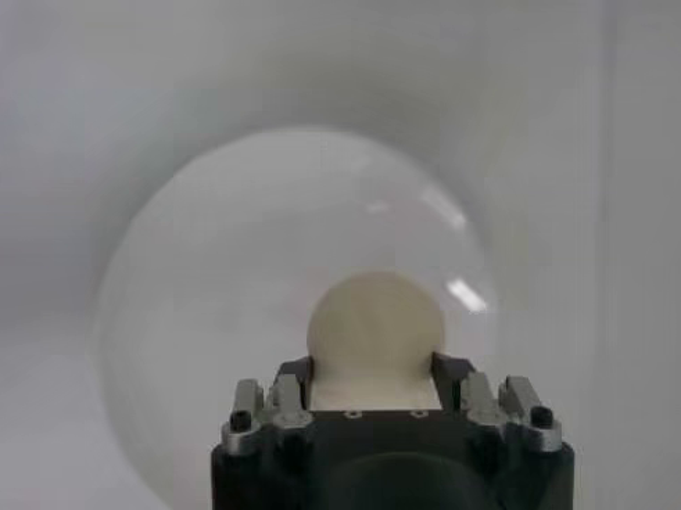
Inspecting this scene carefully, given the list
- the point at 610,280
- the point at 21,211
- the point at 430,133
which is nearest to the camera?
the point at 21,211

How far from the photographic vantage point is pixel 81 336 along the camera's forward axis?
322 millimetres

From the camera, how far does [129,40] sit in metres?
0.33

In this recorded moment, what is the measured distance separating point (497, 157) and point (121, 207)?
32.3 cm

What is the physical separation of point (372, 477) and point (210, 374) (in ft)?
0.80

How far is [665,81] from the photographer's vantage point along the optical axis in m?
0.47

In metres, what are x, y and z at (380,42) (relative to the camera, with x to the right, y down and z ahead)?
(0.034, -0.181, 0.392)

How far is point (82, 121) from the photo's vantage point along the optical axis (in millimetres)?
324

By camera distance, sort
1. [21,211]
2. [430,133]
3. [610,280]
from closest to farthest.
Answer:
1. [21,211]
2. [430,133]
3. [610,280]

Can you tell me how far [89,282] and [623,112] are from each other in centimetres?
51.5

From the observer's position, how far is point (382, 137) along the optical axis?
0.39m

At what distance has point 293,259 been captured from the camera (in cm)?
36.4

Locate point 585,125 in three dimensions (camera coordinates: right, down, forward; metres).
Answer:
(0.251, -0.132, 0.460)

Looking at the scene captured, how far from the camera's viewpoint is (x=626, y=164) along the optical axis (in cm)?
46.8

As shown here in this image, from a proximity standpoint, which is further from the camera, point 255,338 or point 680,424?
point 680,424

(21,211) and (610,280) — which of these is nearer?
(21,211)

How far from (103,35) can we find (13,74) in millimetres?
63

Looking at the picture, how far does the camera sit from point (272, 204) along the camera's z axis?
1.170 feet

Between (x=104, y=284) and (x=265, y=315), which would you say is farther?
(x=265, y=315)

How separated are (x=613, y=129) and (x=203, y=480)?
50.1 centimetres

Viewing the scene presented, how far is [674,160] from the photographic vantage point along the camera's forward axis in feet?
1.57

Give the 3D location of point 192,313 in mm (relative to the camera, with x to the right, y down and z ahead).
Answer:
(-109, 43, 340)

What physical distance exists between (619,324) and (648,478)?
17.1 centimetres
